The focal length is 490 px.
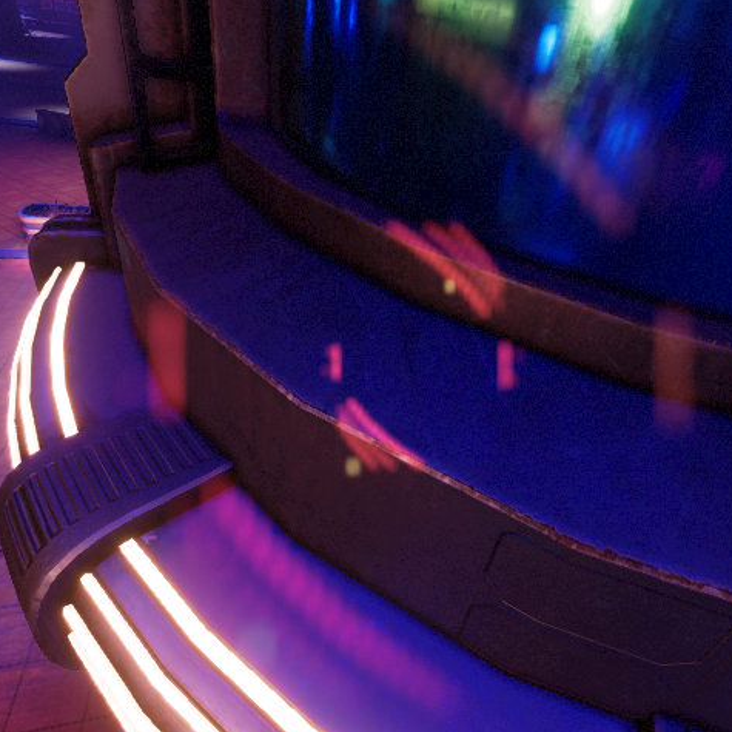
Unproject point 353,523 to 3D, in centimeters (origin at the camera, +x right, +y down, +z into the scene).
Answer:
(-3, 50, 158)

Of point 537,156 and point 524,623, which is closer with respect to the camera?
point 524,623

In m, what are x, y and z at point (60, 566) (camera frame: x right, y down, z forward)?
(-0.96, 0.64, 1.67)

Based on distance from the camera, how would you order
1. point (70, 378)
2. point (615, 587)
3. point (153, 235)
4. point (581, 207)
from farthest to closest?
1. point (70, 378)
2. point (153, 235)
3. point (581, 207)
4. point (615, 587)

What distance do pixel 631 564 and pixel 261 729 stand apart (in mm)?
1075

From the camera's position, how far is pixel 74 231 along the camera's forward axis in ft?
10.7

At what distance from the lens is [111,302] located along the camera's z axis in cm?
303

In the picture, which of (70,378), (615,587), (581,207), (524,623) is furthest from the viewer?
(70,378)

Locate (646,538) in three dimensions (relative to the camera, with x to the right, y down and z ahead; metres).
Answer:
(0.68, 0.42, 1.13)

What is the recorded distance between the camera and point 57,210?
537 inches

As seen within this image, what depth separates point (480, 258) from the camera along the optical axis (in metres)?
1.56

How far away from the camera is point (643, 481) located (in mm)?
1227

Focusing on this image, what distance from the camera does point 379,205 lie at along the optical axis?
6.14ft

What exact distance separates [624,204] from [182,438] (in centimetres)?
181

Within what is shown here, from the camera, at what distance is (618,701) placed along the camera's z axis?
1387mm

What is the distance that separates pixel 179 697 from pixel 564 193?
1.84 metres

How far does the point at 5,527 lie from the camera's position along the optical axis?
73.8 inches

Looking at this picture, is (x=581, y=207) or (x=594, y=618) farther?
(x=581, y=207)

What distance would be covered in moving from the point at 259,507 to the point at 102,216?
2.24 meters

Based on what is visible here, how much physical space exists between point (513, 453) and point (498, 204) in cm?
82

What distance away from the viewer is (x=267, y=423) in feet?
5.38

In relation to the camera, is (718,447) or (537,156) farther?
(537,156)

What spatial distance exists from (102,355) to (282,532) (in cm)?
143
